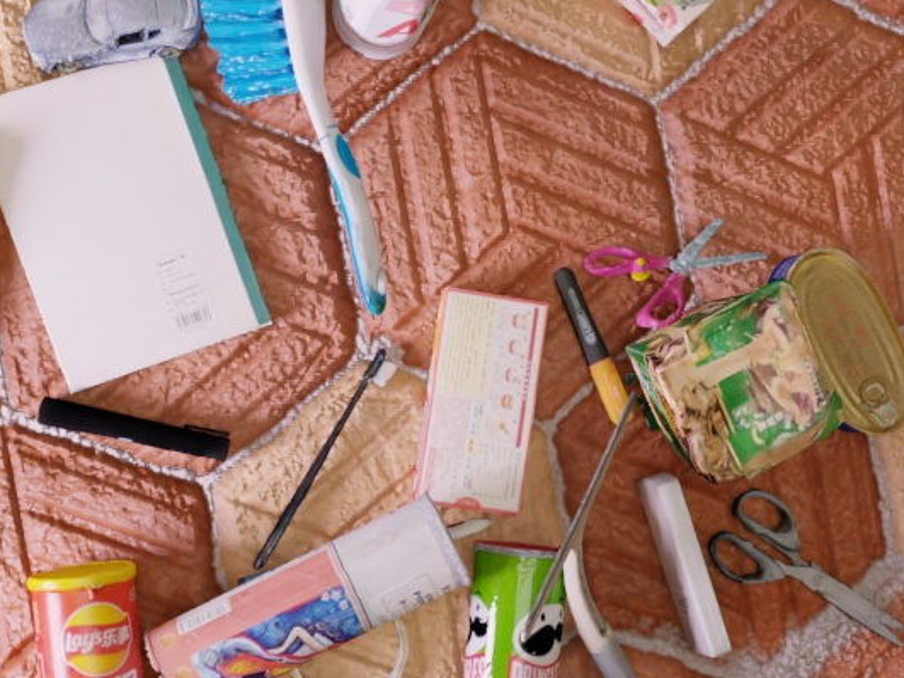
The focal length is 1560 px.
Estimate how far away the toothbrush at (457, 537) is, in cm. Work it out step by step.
Opposite edges: (236, 579), (494, 524)
Physical size across the line of sight ≈ 18.9 cm
Size in pixels = √((494 - 236)² + (579 - 524)²) = 264 px
Depth = focal length × physical size / size in pixels = 1560 × 18.9 / 264 = 111.7 cm
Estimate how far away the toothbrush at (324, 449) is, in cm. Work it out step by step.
Opposite edges: (386, 343), (247, 579)
Physical size across the line of sight ≈ 19.5 cm
Size in pixels = √((386 - 247)² + (579 - 343)²) = 274 px
Depth = focal length × physical size / size in pixels = 1560 × 19.5 / 274 = 111.0 cm
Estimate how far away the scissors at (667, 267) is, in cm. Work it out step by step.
Opposite edges: (645, 330), (764, 252)
Physical size across the line of sight ≈ 10.3 cm
Size in pixels = √((764 - 645)² + (330 - 252)²) = 142 px
Depth = focal length × physical size / size in pixels = 1560 × 10.3 / 142 = 113.2 cm
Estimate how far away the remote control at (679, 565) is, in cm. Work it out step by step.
Opposite edges: (657, 473), (712, 657)
Physical size across the line of sight ≈ 14.0 cm
Size in pixels = √((712 - 657)² + (657 - 473)²) = 192 px
Depth = focal length × physical size / size in pixels = 1560 × 14.0 / 192 = 113.8 cm
